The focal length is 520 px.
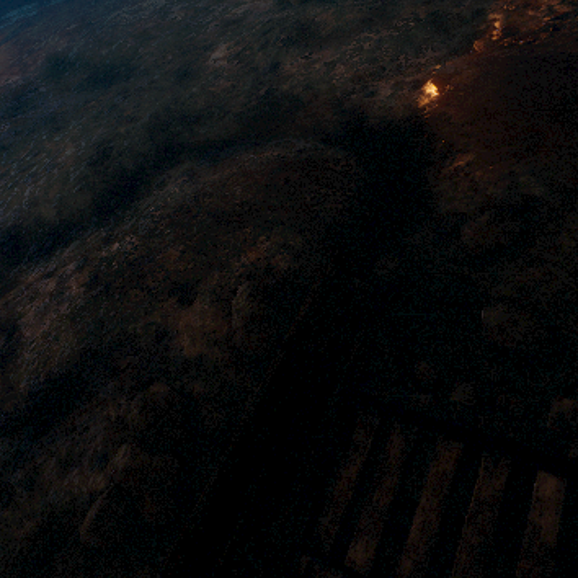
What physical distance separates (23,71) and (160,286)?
24.8 feet

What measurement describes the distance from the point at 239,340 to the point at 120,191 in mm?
2447

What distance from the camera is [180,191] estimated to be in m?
4.02

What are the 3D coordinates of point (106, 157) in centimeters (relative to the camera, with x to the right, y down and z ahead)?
(-178, -129, 490)

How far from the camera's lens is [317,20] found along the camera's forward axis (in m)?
5.13

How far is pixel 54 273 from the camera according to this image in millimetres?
3767

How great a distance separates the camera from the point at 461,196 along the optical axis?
292cm

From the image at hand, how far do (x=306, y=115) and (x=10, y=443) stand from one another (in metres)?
3.15

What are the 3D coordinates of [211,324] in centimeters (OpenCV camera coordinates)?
(-43, 17, 293)

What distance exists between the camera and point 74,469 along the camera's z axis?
105 inches

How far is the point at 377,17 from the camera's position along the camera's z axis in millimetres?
4822

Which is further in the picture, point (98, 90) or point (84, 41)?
point (84, 41)

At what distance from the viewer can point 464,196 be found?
9.59ft

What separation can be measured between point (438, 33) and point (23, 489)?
14.4ft

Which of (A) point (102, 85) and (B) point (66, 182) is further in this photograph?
(A) point (102, 85)

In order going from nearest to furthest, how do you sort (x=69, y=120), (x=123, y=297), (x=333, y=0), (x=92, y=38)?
(x=123, y=297)
(x=333, y=0)
(x=69, y=120)
(x=92, y=38)

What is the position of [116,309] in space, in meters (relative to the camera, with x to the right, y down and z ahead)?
(-1.08, 0.11, 3.28)

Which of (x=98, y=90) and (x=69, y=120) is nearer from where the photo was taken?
(x=69, y=120)

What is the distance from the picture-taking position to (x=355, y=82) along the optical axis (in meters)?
4.30

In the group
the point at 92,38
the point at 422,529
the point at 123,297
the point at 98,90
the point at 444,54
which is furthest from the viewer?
the point at 92,38

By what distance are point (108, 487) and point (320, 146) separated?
2617 mm

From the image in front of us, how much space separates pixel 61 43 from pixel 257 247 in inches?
313

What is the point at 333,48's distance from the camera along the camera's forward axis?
477 cm
